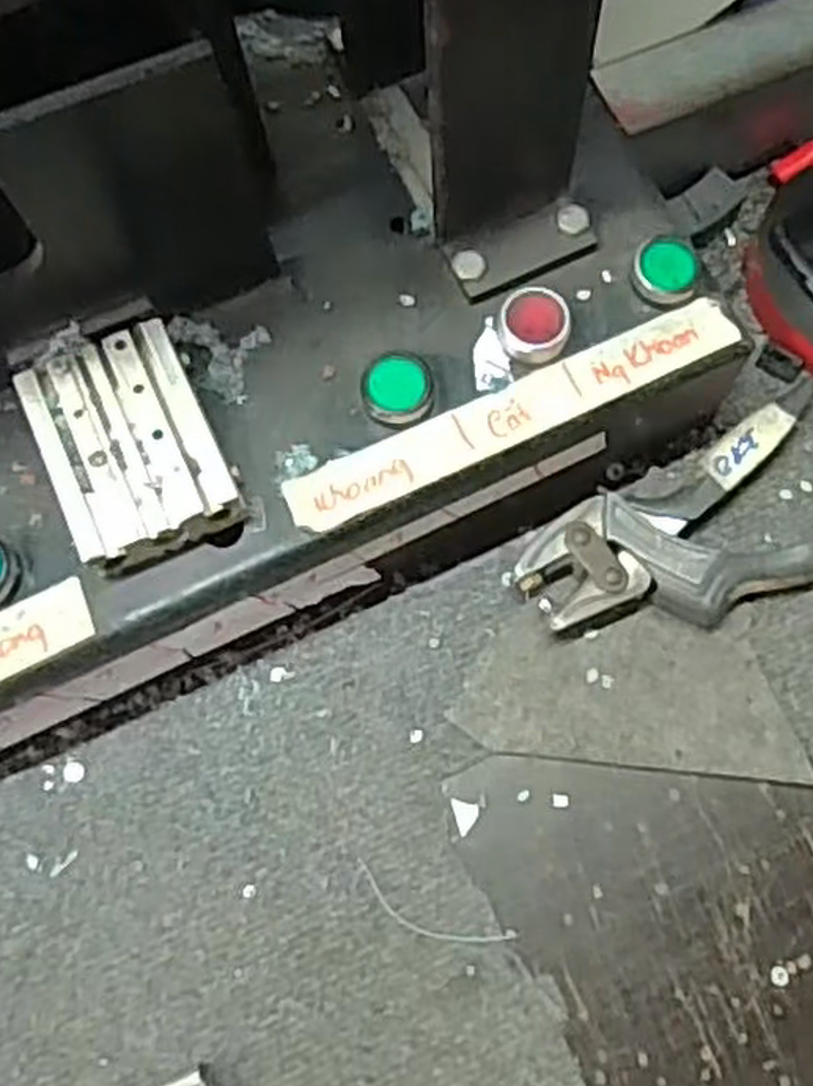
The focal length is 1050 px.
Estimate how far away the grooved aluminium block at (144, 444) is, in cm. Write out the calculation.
Edges: (71, 327), (163, 557)
Real size ≈ 9.4 cm
Apparent size = √((163 - 71)² + (557 - 327)²) = 248 px
Depth = focal length × real size / apparent size = 1050 × 9.4 / 248 = 39.8 cm
